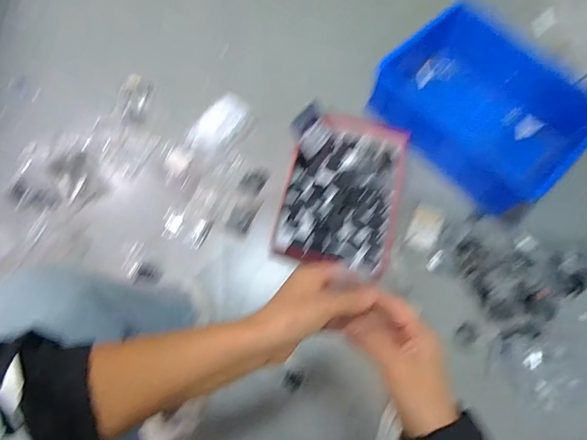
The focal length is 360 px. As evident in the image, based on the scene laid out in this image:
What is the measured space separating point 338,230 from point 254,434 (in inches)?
16.43

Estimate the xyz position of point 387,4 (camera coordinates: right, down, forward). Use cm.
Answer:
(35.4, -81.2, 133.8)

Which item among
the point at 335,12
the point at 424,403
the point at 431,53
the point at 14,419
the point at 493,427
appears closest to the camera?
the point at 14,419

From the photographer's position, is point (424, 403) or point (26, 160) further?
point (26, 160)

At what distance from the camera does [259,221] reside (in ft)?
2.532

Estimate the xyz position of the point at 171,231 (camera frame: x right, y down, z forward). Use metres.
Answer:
(-0.256, 0.023, 0.745)

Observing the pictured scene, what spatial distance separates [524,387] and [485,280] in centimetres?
19.6

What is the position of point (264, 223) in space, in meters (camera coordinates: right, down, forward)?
(-0.062, 0.007, 0.771)

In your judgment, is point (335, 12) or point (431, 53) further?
point (335, 12)

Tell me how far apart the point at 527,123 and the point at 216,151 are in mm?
738

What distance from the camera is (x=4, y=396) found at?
0.207m

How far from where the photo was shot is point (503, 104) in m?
0.871

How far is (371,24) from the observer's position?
1.379m

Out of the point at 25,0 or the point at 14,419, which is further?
the point at 25,0

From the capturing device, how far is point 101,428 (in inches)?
9.07

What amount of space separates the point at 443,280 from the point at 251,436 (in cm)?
47.4

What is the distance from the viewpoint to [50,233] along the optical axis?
28.20 inches

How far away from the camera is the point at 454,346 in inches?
27.79

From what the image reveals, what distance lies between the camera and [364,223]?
0.780 m

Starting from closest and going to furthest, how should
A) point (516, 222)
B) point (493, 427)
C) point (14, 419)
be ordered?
point (14, 419)
point (493, 427)
point (516, 222)

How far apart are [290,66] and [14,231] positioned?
3.663ft

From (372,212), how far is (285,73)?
901 mm

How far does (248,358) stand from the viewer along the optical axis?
0.910 ft
